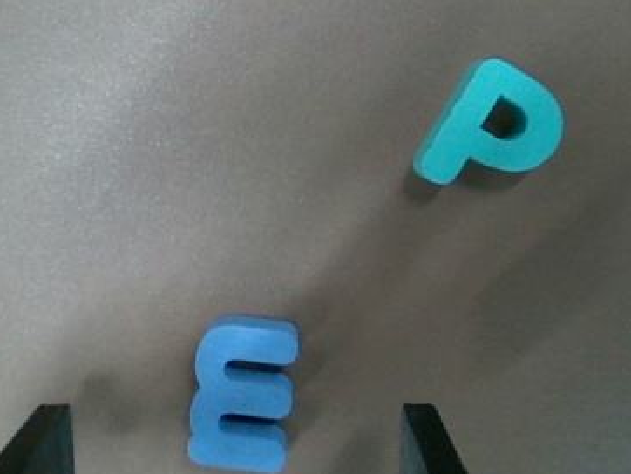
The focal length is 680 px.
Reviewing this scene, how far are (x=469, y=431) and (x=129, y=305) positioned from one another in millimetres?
91

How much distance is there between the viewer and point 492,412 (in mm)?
176

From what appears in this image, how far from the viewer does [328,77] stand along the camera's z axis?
0.156 m

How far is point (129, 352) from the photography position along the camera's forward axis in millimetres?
168

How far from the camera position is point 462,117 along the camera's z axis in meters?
0.153

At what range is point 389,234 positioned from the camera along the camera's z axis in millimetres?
165

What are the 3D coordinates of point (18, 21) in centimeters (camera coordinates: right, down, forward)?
(-6.9, -5.0, 14.9)

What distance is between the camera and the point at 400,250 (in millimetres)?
166

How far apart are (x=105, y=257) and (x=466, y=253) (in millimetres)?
87

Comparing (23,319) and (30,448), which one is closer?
(30,448)

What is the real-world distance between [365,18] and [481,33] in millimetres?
28

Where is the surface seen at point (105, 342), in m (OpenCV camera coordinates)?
(-0.052, 0.026, 0.167)

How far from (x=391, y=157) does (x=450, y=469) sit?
2.73 inches

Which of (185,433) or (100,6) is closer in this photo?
(100,6)

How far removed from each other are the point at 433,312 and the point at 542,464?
0.049 m

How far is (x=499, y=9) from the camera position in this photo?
0.507 ft

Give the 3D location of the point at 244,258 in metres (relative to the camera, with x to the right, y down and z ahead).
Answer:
(-0.017, 0.005, 0.164)

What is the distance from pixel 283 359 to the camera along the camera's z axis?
16.3cm

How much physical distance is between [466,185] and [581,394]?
0.061m

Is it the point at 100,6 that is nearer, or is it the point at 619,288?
the point at 100,6

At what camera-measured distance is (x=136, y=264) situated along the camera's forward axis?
163 mm
